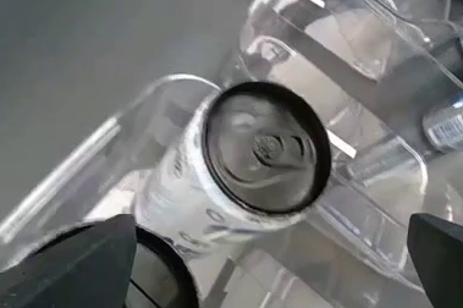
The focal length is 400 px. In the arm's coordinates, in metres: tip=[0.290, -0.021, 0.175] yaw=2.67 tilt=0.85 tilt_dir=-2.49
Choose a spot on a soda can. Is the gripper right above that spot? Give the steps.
Soda can: pixel (236, 183)
Spot straight below the gripper: (129, 288)
Error right in the picture ≈ -0.002 m
Error up in the picture ≈ 0.021 m
Picture right, in the arm's axes = (cos(yaw), sin(yaw)) = (cos(2.67), sin(2.67)) = (-0.891, 0.454)
Picture up, in the arm's axes = (-sin(yaw), cos(yaw)) = (-0.454, -0.891)
Move = error right × picture right + error up × picture up = -0.002 × (-0.891, 0.454) + 0.021 × (-0.454, -0.891) = (-0.008, -0.020) m
Target = tip + move = (0.290, -0.021) + (-0.008, -0.020) = (0.282, -0.041) m
Distance to move = √((-0.008)² + (-0.020)²) = 0.022 m
Lined up (within 0.02 m)? 0.022 ≥ 0.02, so no
